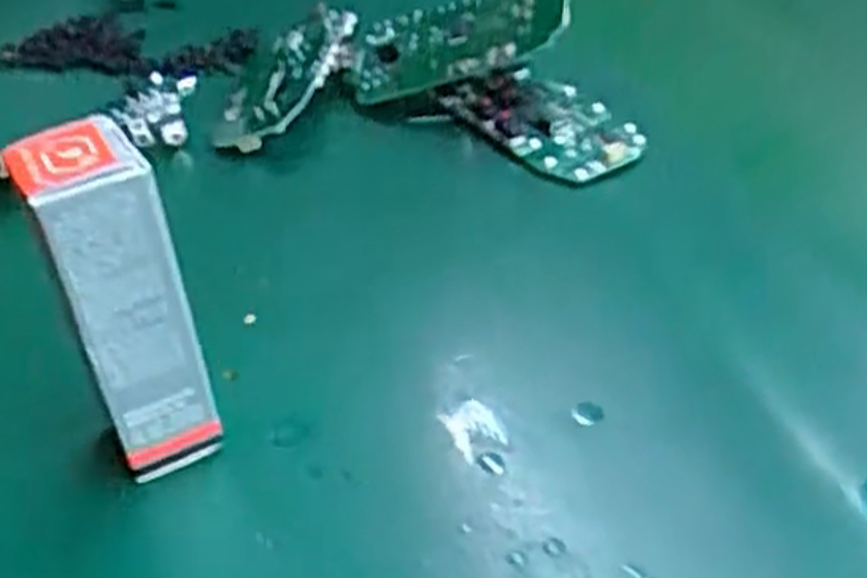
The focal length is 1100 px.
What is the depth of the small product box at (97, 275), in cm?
28.4
